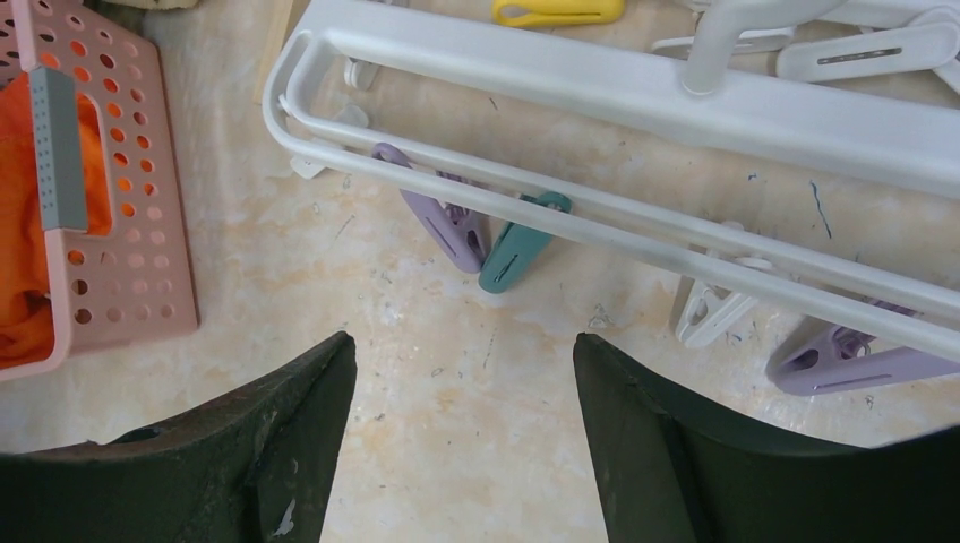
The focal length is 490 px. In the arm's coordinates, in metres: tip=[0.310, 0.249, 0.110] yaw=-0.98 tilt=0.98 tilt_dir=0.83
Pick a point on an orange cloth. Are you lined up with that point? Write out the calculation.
Orange cloth: pixel (25, 282)
Where the gripper would land if it went straight down: (535, 329)
Error right in the picture ~ -0.338 m
Error up in the picture ~ 0.026 m
Picture right, in the arm's axes = (cos(yaw), sin(yaw)) = (cos(-0.98), sin(-0.98)) = (0.557, -0.830)
Picture up, in the arm's axes = (-sin(yaw), cos(yaw)) = (0.830, 0.557)
Move = error right * picture right + error up * picture up = -0.338 * (0.557, -0.830) + 0.026 * (0.830, 0.557) = (-0.167, 0.295) m
Target = tip + move = (0.310, 0.249) + (-0.167, 0.295) = (0.143, 0.544) m
Distance to move = sqrt((-0.167)**2 + 0.295**2) = 0.339 m
Lined up (within 0.02 m)? 0.339 >= 0.02, so no
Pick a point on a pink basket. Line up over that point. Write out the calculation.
Pink basket: pixel (121, 293)
Where the gripper would land if it went straight down: (535, 329)
Error right in the picture ~ -0.211 m
Error up in the picture ~ 0.018 m
Picture right, in the arm's axes = (cos(yaw), sin(yaw)) = (cos(-0.98), sin(-0.98)) = (0.557, -0.830)
Picture up, in the arm's axes = (-sin(yaw), cos(yaw)) = (0.830, 0.557)
Move = error right * picture right + error up * picture up = -0.211 * (0.557, -0.830) + 0.018 * (0.830, 0.557) = (-0.103, 0.185) m
Target = tip + move = (0.310, 0.249) + (-0.103, 0.185) = (0.207, 0.434) m
Distance to move = sqrt((-0.103)**2 + 0.185**2) = 0.212 m
Lined up to begin with (within 0.02 m)? 0.212 >= 0.02, so no
